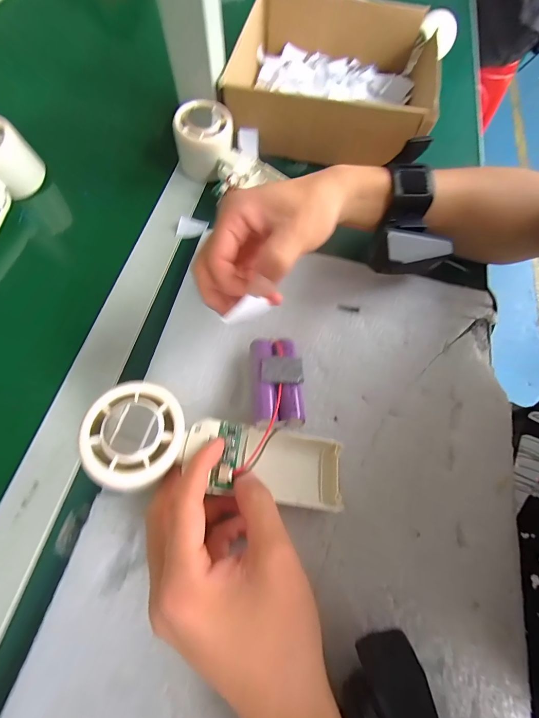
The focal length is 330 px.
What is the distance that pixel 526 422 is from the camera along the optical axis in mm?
340

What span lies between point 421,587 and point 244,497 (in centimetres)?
12.6

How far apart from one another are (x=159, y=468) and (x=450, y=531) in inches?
7.70

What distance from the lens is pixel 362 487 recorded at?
0.810ft

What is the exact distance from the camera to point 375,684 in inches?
7.37

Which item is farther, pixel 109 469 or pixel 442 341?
pixel 442 341

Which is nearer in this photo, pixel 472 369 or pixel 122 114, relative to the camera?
pixel 472 369

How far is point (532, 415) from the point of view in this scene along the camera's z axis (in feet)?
1.12

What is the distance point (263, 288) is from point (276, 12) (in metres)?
0.41

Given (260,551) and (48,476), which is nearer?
(260,551)

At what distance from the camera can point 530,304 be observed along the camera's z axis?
3.683 feet

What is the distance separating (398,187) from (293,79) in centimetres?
24.3

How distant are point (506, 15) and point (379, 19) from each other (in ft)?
2.62

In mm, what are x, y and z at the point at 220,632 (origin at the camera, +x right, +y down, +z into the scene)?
(-22, 116, 162)

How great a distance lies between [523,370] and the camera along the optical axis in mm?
1062

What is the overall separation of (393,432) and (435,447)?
0.03 metres

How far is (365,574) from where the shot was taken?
23.0 centimetres

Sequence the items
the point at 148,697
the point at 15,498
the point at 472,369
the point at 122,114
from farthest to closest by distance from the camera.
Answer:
the point at 122,114 → the point at 472,369 → the point at 15,498 → the point at 148,697

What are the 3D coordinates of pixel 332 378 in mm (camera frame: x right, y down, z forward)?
(50, 11, 267)

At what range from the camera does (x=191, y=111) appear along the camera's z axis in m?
0.29

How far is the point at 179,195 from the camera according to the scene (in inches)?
12.81

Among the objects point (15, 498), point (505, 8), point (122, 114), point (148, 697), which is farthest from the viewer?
point (122, 114)

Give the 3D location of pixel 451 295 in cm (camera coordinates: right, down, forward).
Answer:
(16.8, -6.3, 29.8)
